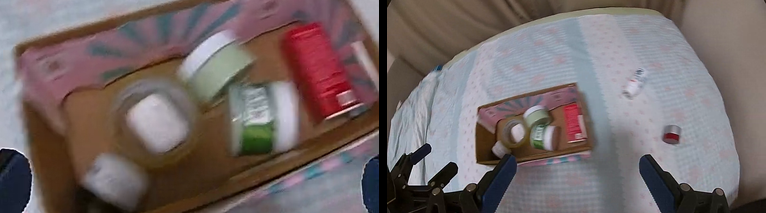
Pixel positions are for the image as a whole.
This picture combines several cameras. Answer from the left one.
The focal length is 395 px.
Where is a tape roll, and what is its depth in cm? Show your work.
Position in the image: (157, 125)
Edges: (153, 77), (153, 168)
Apparent size = 168 - 77 = 91 px
Actual size ~ 9.1 cm
Depth = focal length * actual size / apparent size = 395 * 9.1 / 91 = 39.5 cm
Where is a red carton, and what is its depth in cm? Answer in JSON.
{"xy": [317, 70], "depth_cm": 39.8}
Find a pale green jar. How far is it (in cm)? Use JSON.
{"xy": [218, 64], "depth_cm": 37.6}
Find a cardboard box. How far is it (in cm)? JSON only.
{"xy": [211, 99], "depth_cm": 37.7}
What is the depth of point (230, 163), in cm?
37.4
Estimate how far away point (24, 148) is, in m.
0.38
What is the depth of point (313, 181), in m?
0.37
